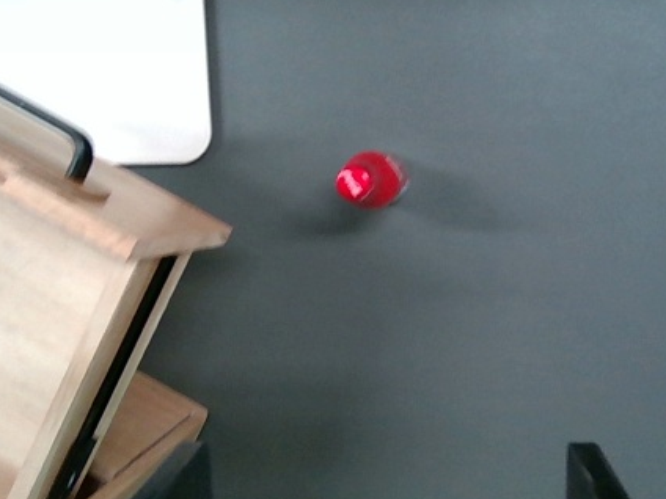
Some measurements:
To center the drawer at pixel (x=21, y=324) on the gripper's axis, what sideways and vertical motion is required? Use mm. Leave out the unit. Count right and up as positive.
[-309, -49]
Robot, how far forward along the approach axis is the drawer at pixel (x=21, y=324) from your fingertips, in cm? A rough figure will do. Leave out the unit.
32
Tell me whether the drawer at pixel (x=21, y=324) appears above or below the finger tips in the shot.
above
